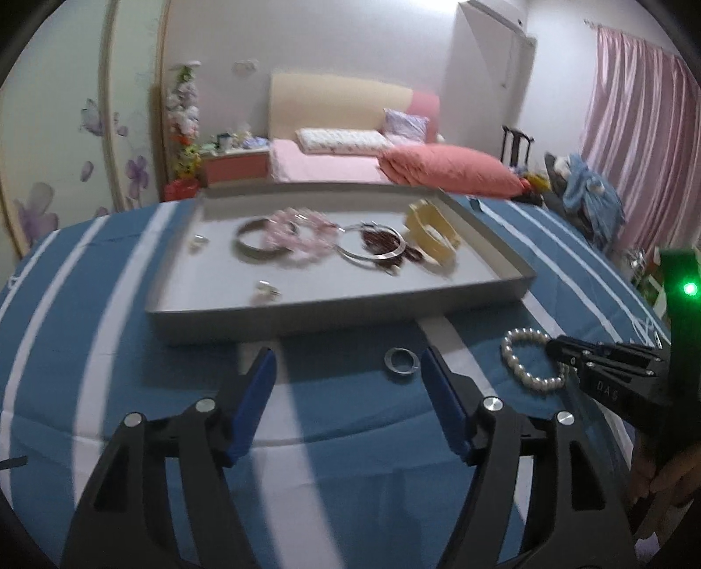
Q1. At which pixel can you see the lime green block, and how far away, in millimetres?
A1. not in frame

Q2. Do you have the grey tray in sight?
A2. yep

